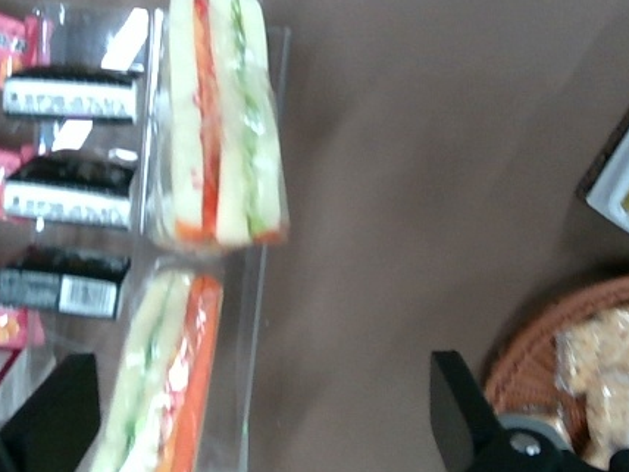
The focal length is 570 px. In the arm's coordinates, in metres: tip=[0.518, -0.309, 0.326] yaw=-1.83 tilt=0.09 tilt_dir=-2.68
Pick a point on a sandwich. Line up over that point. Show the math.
Sandwich: at (218, 118)
Where the gripper would land: (272, 150)
Error right in the image ≈ -0.021 m
Error up in the image ≈ 0.053 m
Image right, in the arm's axes = (cos(yaw), sin(yaw)) = (cos(-1.83), sin(-1.83)) = (-0.256, -0.967)
Image up, in the arm's axes = (-sin(yaw), cos(yaw)) = (0.967, -0.256)
Move = error right * image right + error up * image up = -0.021 * (-0.256, -0.967) + 0.053 * (0.967, -0.256) = (0.057, 0.007) m
New position = tip + move = (0.518, -0.309) + (0.057, 0.007) = (0.575, -0.302) m
Distance to move = sqrt(0.057^2 + 0.007^2) = 0.057 m
Lined up before the move (within 0.02 m)? 0.057 >= 0.02, so no
